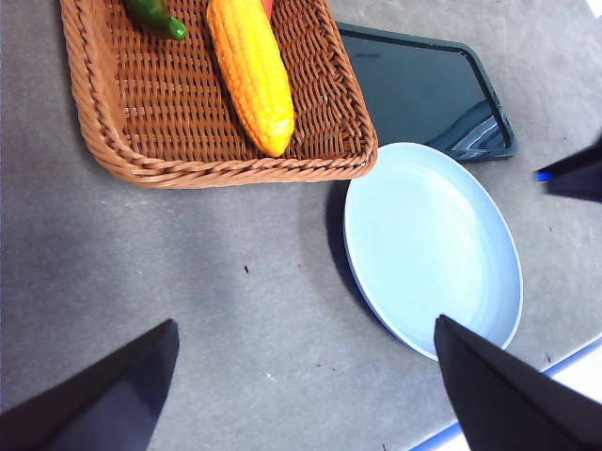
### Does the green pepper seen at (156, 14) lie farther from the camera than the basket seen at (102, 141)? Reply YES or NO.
YES

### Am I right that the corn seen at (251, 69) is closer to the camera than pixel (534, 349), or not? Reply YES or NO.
YES

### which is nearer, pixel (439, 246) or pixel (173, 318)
pixel (173, 318)

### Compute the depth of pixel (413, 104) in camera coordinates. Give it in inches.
around 18.1 inches

